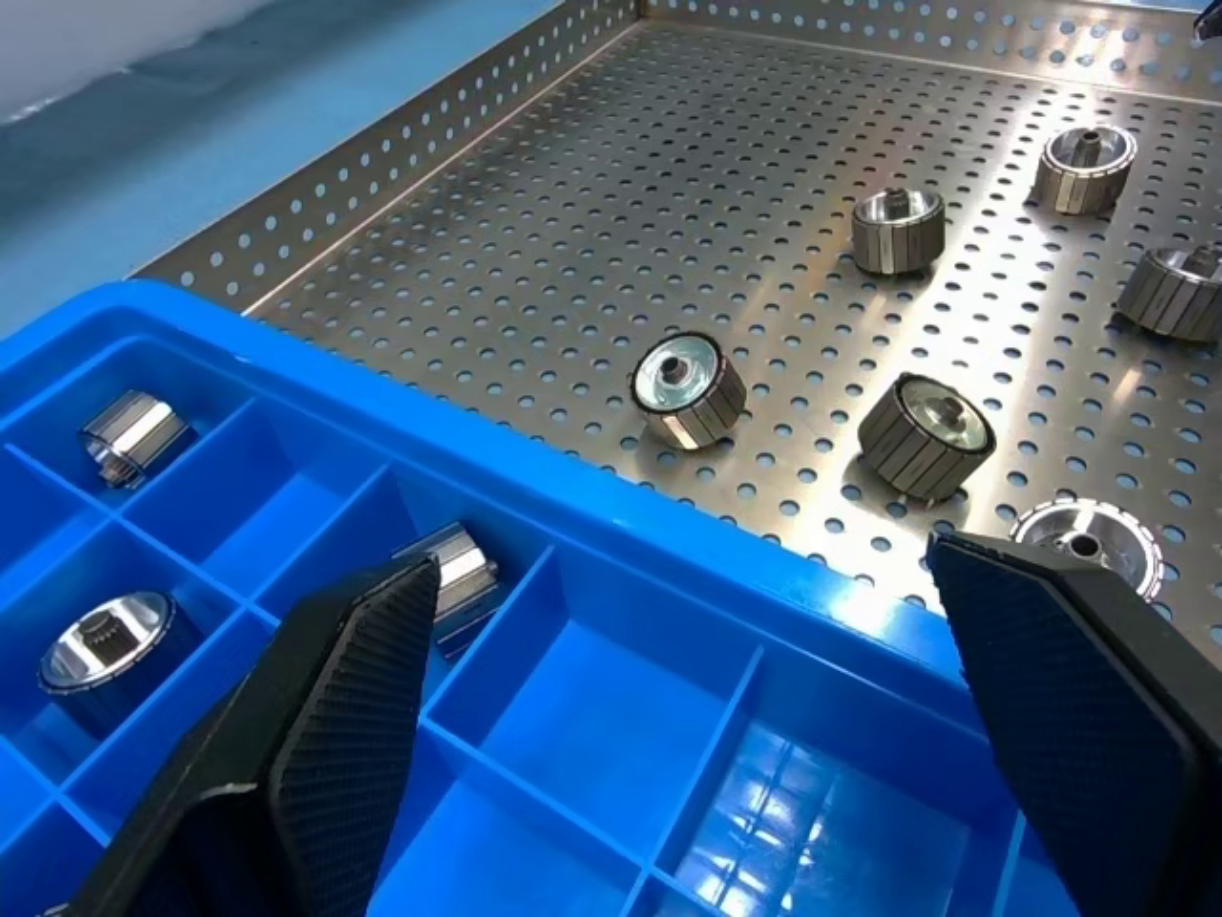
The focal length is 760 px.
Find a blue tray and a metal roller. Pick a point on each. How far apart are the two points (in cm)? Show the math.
Blue tray: at (787, 753), depth ≈ 19.0 cm
Metal roller: at (923, 438), depth ≈ 24.4 cm
Difference across the image ≈ 9.8 cm
Depth difference = 24.4 - 19.0 = 5.4 cm
Straight-line distance = √(difference across the image² + depth difference²) = √(9.8² + 5.4²) = 11.2 cm
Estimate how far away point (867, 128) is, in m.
0.422
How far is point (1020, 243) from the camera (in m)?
0.344
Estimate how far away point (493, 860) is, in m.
0.182
